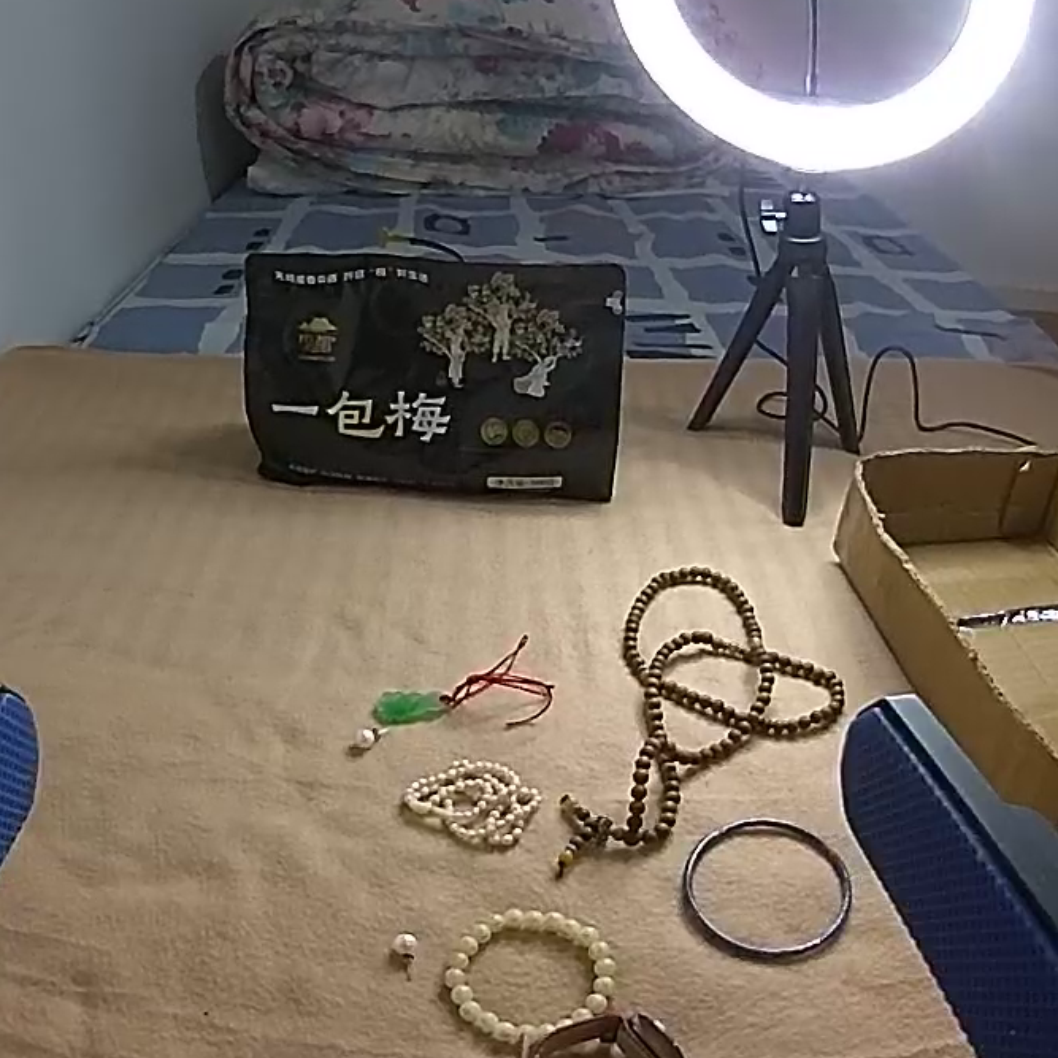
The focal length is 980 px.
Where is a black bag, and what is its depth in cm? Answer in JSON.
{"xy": [430, 373], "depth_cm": 59.8}
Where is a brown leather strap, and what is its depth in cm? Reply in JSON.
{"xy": [643, 1039], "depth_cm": 27.4}
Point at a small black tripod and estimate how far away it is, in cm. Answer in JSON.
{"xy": [801, 259], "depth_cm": 58.0}
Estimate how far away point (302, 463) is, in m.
0.62
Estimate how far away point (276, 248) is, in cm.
114.1
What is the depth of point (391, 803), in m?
0.39
